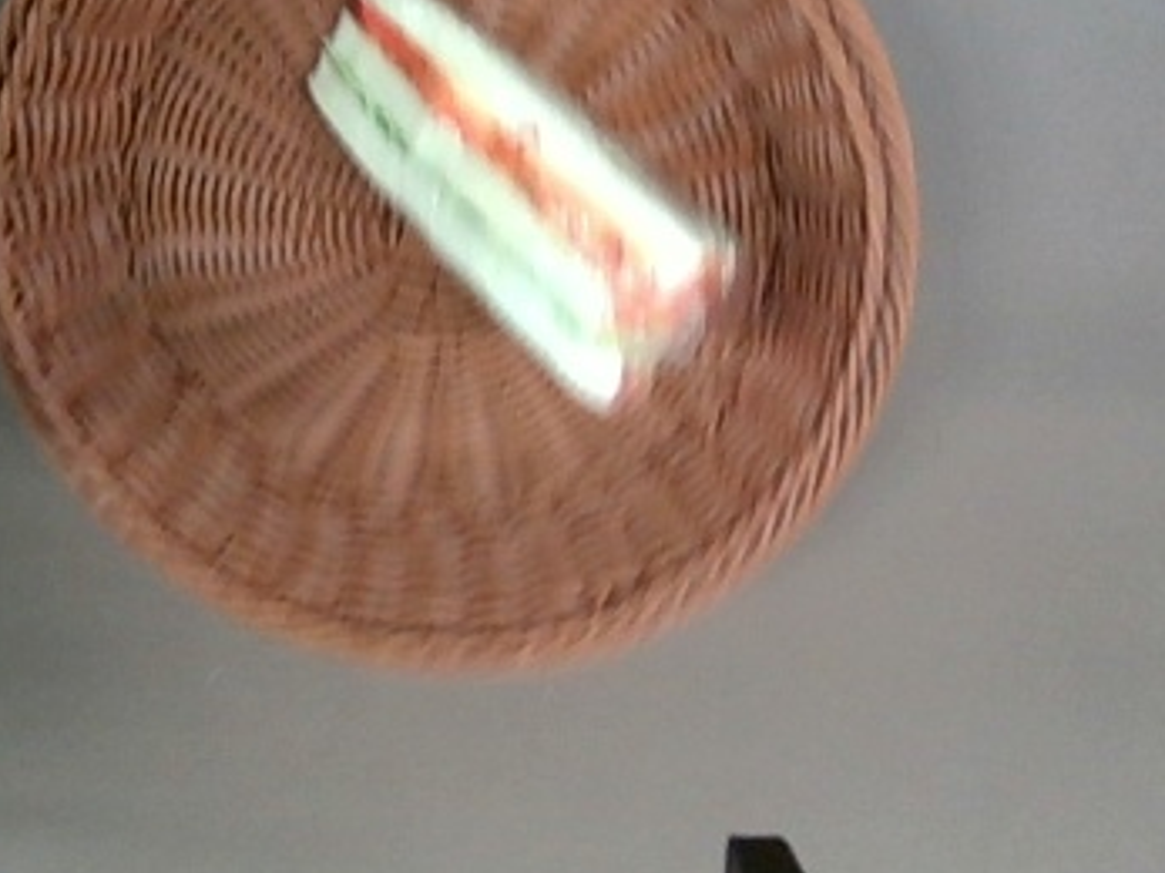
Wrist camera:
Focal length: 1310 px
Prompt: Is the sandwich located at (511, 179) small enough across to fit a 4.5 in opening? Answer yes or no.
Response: yes

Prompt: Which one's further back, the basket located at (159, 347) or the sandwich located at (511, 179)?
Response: The basket is further away.

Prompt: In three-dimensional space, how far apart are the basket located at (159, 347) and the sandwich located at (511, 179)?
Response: Around 170 mm, point to point.

